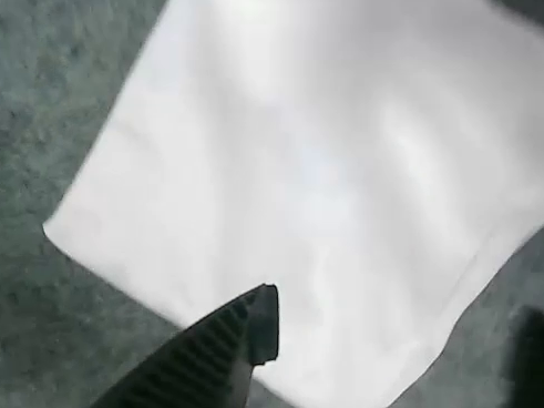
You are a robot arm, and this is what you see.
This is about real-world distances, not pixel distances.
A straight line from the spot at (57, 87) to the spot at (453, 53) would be 15 centimeters long.
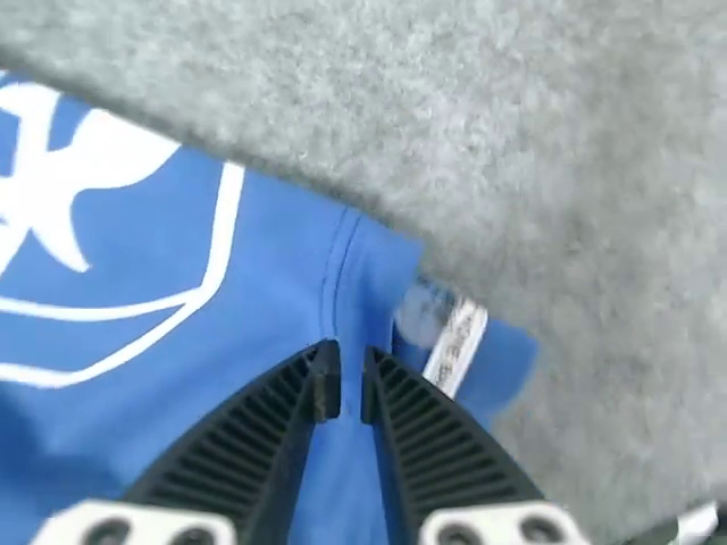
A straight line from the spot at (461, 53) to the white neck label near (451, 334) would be 8 centimeters long.
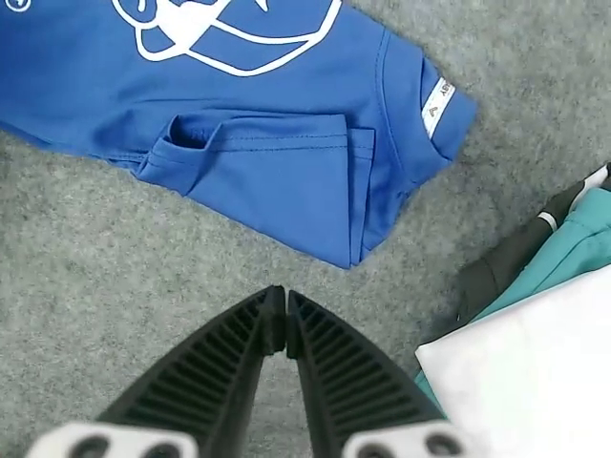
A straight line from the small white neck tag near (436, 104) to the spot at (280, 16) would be 10 centimeters long.
